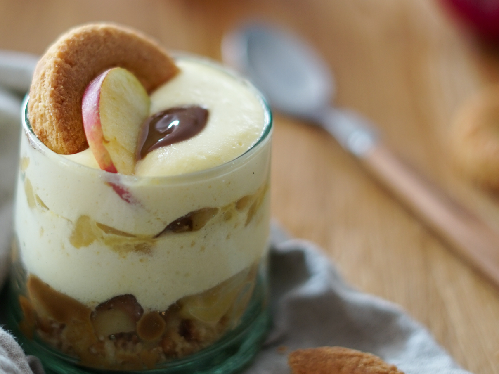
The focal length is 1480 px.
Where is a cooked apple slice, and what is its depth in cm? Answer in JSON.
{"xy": [115, 118], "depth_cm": 38.8}
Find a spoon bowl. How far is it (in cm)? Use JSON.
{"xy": [281, 69], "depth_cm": 58.3}
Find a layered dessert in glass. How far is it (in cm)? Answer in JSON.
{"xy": [139, 218], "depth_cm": 38.3}
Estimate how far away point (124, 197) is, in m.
0.380
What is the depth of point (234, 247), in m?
0.401
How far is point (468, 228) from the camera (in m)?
0.487
